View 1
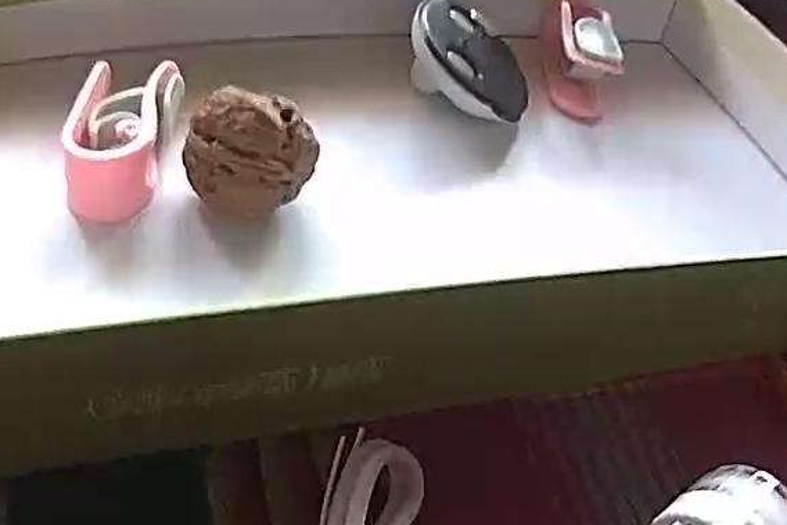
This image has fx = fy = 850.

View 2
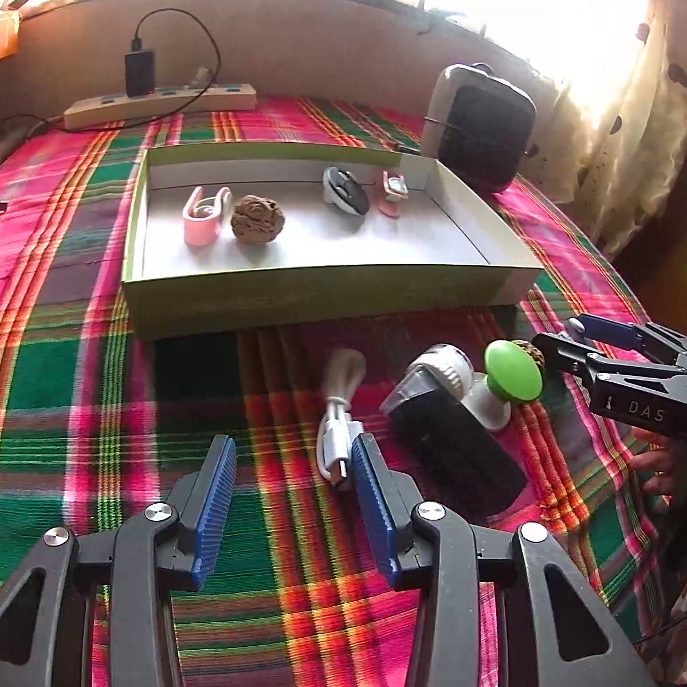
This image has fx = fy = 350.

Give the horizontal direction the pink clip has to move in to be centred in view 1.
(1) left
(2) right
(2)
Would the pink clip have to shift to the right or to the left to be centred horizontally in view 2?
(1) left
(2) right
(2)
